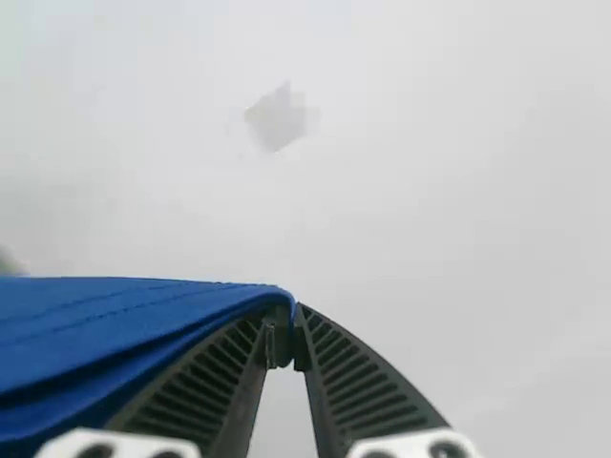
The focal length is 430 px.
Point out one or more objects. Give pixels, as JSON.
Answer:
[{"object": "blue shirt", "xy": [115, 325]}]

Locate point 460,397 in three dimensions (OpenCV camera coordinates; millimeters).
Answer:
(169, 195, 503)

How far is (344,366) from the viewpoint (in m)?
0.099

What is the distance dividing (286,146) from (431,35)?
17.8cm

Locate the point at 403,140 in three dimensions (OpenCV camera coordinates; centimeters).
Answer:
(9.0, -9.1, 44.1)

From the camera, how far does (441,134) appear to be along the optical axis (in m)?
0.434

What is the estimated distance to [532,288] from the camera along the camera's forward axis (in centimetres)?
45.7

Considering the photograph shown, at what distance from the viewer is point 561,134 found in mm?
416

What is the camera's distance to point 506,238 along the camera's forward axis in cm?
44.8

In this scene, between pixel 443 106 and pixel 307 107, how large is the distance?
5.36 inches

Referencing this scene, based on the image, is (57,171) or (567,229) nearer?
(567,229)

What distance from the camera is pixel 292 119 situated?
45.1 cm

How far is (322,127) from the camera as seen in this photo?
0.449 metres

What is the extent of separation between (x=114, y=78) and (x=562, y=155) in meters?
0.463

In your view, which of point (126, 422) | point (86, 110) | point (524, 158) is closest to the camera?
point (126, 422)

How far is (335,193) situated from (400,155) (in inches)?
3.09

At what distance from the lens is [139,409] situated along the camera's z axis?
8.1cm

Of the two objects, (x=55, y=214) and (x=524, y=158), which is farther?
(x=55, y=214)
